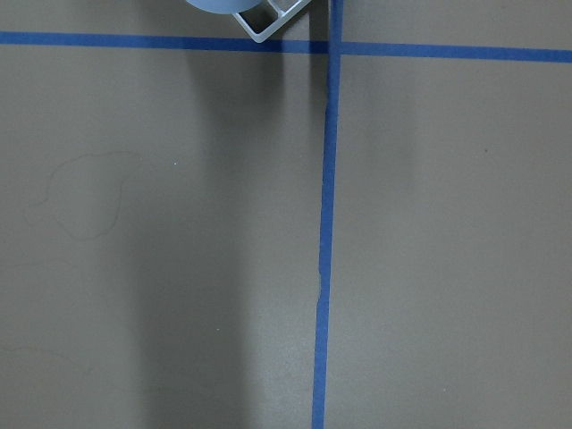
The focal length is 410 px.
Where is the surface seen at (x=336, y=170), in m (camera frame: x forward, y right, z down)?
(0.336, 0.041, -0.035)

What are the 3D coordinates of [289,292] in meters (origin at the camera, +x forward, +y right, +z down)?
(0.341, 0.002, 0.066)

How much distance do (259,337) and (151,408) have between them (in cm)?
11.0

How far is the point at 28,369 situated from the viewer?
1.133 feet

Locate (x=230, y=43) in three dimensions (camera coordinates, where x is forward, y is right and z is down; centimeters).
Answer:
(33.2, -4.5, -13.7)

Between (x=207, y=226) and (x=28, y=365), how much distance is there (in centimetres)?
19.2

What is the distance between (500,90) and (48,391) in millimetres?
449

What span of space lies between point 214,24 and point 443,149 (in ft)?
0.693

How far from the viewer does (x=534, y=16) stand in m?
0.329

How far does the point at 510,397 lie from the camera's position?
0.343m

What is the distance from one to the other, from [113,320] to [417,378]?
25.8 centimetres

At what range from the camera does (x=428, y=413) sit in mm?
344

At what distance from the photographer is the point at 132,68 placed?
1.095 feet

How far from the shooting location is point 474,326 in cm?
34.1

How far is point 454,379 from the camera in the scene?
34.3cm

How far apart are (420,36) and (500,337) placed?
0.255 m

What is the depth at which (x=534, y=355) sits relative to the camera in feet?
1.120

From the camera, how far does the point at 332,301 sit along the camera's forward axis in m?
0.341
